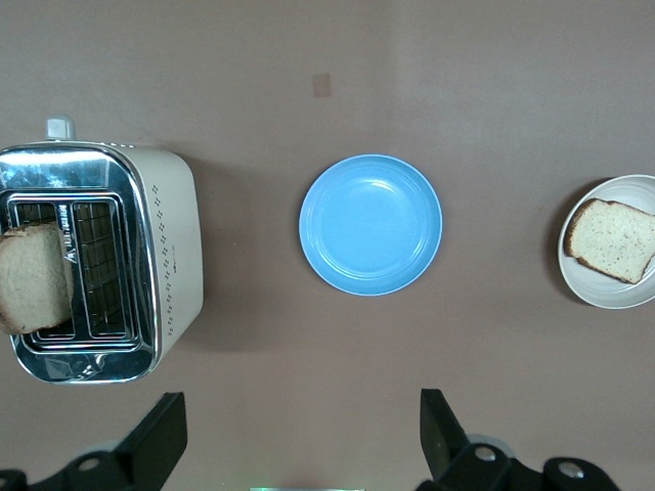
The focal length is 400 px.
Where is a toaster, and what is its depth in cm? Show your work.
Position in the image: (121, 204)
Endpoints: (96, 142), (106, 382)
Size in pixels = sqrt((106 - 96)^2 + (382 - 142)^2) = 240 px
Real size: about 24.5 cm
Depth = focal length * real size / size in pixels = 400 * 24.5 / 240 = 40.8 cm
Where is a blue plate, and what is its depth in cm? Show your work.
Position in the image: (372, 210)
Endpoints: (299, 225), (441, 225)
Size in pixels = 441 - 299 = 142 px
Real size: about 19.8 cm
Depth = focal length * real size / size in pixels = 400 * 19.8 / 142 = 55.8 cm
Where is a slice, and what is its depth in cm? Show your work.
Position in the image: (610, 234)
Endpoints: (599, 271), (626, 204)
Size in pixels = sqrt((626 - 599)^2 + (271 - 204)^2) = 72 px
Real size: about 10.1 cm
Depth = focal length * real size / size in pixels = 400 * 10.1 / 72 = 56.1 cm
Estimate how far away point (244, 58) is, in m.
0.518
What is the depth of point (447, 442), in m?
0.114
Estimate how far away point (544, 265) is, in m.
0.593
